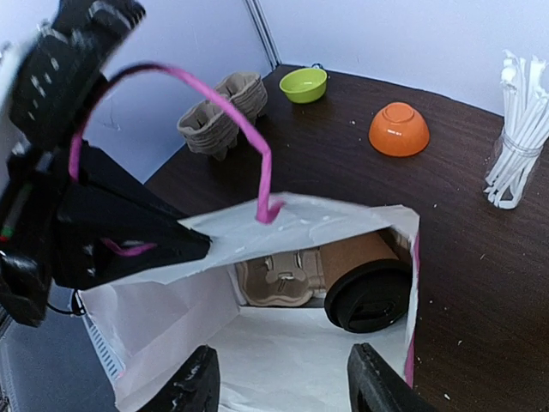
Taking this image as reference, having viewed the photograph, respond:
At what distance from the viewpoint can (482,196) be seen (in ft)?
1.256

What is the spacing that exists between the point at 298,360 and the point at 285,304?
7.8 centimetres

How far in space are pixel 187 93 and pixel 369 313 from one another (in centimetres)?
69.9

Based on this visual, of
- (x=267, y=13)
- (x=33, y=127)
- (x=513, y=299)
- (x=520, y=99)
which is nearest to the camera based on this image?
(x=33, y=127)

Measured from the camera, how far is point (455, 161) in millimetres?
437

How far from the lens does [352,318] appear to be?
270 millimetres

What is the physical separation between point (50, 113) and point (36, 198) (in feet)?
0.151

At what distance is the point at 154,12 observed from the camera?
0.554 m

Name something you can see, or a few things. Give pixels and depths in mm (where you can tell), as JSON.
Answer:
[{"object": "moulded cardboard carrier", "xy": [280, 275], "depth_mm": 367}, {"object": "black lid", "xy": [370, 296], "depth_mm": 256}, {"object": "green bowl", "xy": [304, 84]}, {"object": "orange bowl", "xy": [398, 129], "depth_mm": 460}]

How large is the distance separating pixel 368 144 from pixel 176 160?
452 mm

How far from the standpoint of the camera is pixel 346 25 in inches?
23.64

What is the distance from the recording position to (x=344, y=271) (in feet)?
0.834

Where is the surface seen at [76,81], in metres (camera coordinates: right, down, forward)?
(-0.056, -0.034, 0.062)

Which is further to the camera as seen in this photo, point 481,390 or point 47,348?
point 47,348

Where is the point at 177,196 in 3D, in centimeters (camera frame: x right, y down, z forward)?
(-21.8, -1.6, 59.9)

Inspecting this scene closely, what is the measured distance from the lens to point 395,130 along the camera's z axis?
46.2 cm

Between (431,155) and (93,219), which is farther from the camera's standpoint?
(431,155)

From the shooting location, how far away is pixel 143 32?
561mm
